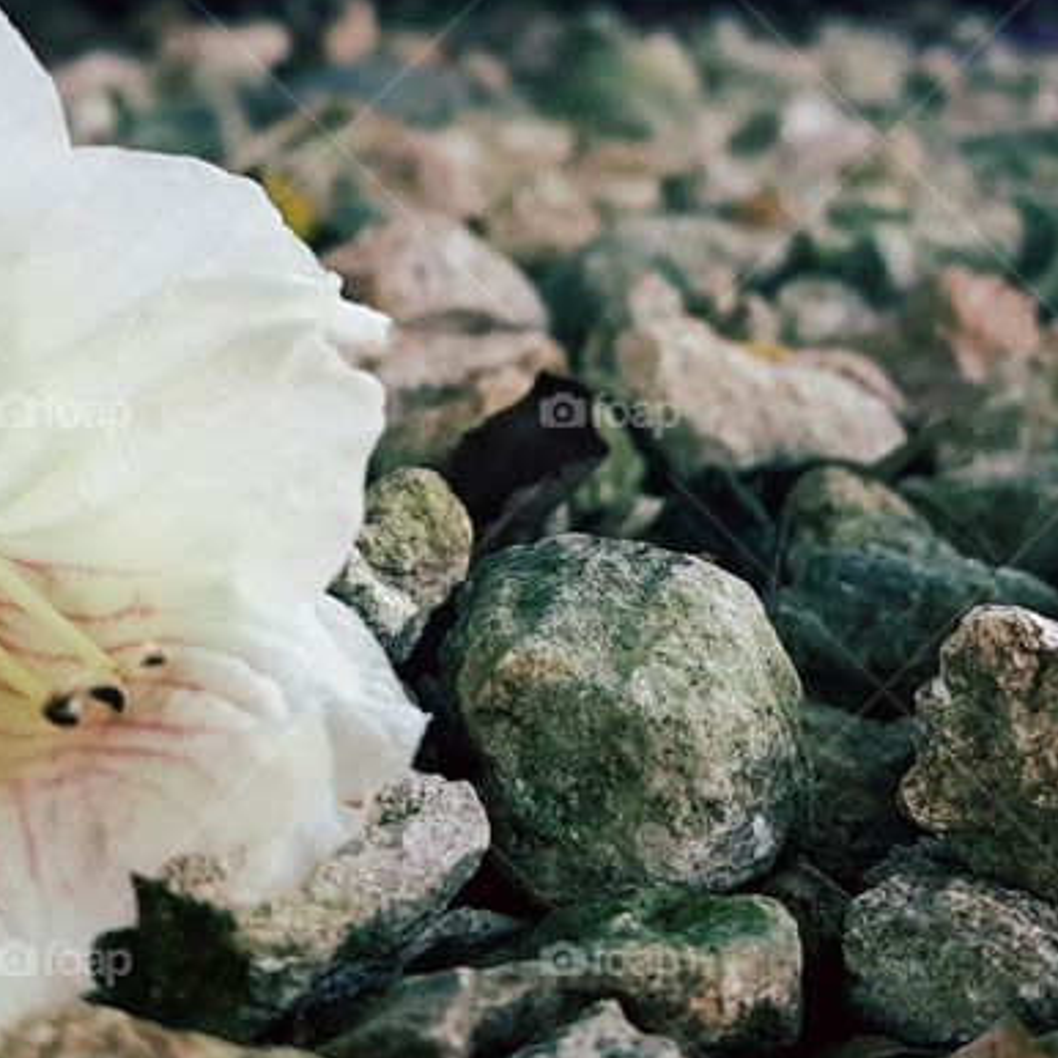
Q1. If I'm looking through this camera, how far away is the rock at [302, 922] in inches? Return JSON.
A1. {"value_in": 9.1}

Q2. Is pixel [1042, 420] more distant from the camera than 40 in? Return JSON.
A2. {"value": false}

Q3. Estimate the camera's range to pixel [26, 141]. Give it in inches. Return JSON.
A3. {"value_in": 9.2}

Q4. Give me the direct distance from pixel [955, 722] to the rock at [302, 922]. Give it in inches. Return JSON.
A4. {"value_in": 2.2}

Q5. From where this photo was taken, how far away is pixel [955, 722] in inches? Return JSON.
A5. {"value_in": 10.1}

